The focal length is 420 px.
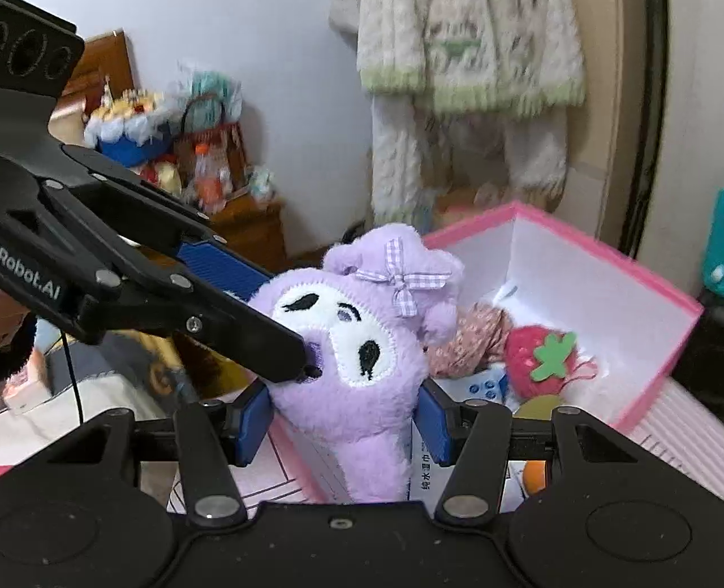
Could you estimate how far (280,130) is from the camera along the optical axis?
4.375 feet

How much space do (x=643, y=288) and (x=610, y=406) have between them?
0.097 meters

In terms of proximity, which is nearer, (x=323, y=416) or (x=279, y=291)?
(x=323, y=416)

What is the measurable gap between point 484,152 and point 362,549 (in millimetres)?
1397

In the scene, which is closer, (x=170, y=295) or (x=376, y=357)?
(x=170, y=295)

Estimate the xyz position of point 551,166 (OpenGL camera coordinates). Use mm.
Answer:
(537, 357, -1066)

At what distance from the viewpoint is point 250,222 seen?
105.7 centimetres

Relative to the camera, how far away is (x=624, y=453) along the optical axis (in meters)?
0.069

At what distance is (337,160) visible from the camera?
1.490 m

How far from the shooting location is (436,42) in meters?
0.738

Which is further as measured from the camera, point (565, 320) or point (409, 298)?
point (565, 320)

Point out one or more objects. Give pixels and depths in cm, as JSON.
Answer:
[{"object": "checked bow", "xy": [404, 280], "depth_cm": 15.5}, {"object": "box", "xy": [602, 261], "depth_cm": 31.2}]

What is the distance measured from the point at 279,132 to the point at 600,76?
3.361ft

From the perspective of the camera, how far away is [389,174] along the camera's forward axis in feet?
3.085

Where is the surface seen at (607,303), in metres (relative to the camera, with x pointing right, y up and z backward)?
(0.211, -0.008, -0.319)

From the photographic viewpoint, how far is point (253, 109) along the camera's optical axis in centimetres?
125.3

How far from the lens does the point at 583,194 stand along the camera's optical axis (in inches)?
42.71

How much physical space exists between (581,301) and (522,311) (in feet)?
0.253
